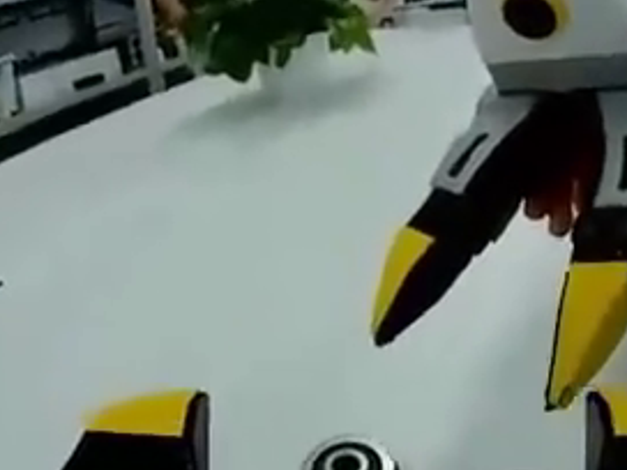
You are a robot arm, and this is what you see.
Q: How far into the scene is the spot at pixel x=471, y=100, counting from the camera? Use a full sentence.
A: In camera coordinates, the spot at pixel x=471, y=100 has a depth of 74 centimeters.
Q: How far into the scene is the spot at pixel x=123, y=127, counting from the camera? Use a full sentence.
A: In camera coordinates, the spot at pixel x=123, y=127 has a depth of 98 centimeters.
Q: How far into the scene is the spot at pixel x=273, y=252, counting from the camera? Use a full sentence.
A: In camera coordinates, the spot at pixel x=273, y=252 has a depth of 42 centimeters.
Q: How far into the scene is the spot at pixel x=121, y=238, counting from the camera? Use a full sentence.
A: In camera coordinates, the spot at pixel x=121, y=238 has a depth of 49 centimeters.
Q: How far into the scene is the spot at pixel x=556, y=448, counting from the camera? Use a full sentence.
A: In camera coordinates, the spot at pixel x=556, y=448 has a depth of 20 centimeters.
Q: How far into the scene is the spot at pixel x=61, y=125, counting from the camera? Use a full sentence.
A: In camera coordinates, the spot at pixel x=61, y=125 has a depth of 246 centimeters.
